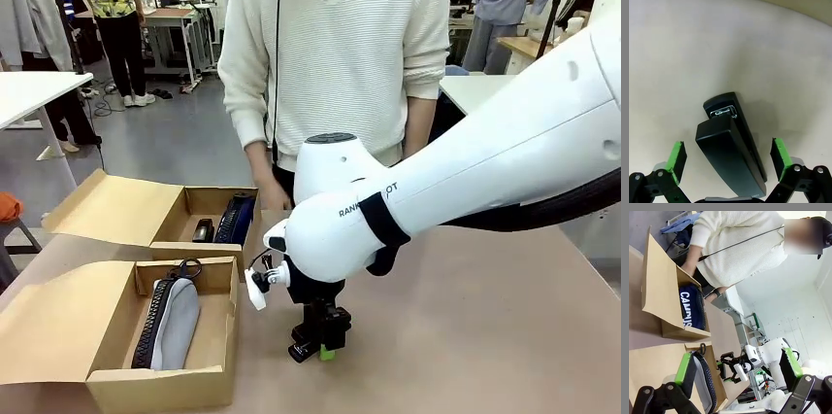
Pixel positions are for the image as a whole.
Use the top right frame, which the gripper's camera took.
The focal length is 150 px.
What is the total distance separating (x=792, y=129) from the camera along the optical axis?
152 mm

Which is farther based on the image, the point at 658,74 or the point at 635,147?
the point at 635,147

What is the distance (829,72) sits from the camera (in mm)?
130

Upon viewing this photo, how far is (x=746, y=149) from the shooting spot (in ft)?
0.415

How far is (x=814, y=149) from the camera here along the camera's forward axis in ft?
0.519

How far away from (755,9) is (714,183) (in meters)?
0.208

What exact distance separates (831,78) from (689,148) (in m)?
0.173

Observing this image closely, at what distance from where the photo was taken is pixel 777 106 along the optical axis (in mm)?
146

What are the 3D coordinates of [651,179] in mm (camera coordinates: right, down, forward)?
(-54, 54, 87)

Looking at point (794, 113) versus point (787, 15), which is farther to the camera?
point (794, 113)

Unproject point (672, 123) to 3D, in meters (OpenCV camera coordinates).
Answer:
(-0.064, 0.024, 0.161)

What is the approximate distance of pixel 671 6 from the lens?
0.122 meters

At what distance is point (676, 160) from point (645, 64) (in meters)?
0.104

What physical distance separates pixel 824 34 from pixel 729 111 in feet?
0.387

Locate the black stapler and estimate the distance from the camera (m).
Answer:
(729, 148), 0.113 m

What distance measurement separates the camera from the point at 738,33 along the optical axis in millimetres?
128

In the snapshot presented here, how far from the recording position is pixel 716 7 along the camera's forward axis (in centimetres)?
12.1

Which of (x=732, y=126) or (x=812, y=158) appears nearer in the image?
(x=732, y=126)
